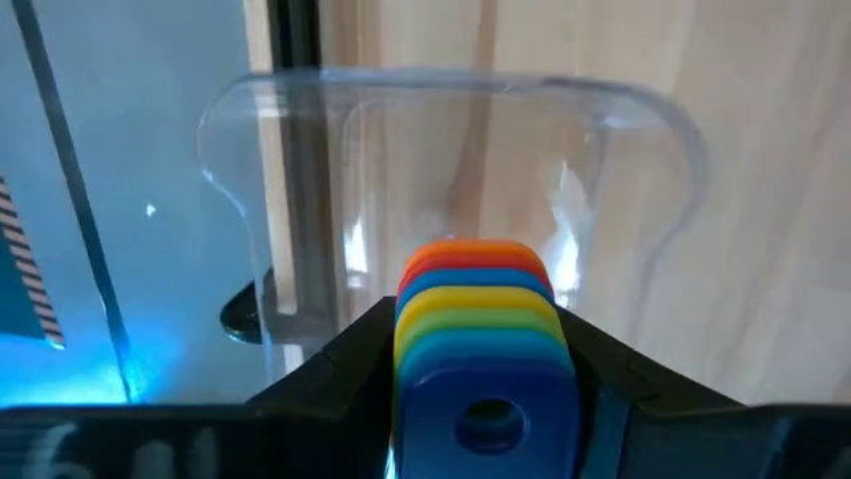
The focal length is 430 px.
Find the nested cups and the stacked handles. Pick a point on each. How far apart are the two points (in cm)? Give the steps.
Nested cups: pixel (486, 398), depth ~ 7.4 cm
Stacked handles: pixel (482, 331), depth ~ 7.6 cm
Difference in the image plane ~ 1.1 cm
Depth difference = 7.6 - 7.4 = 0.2 cm
Distance = sqrt(difference in the image plane**2 + depth difference**2) = sqrt(1.1**2 + 0.2**2) = 1.1 cm
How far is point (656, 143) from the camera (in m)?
0.217
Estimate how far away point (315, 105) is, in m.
0.246
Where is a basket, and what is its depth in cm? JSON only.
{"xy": [452, 147], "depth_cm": 24.1}
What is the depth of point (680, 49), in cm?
20.0
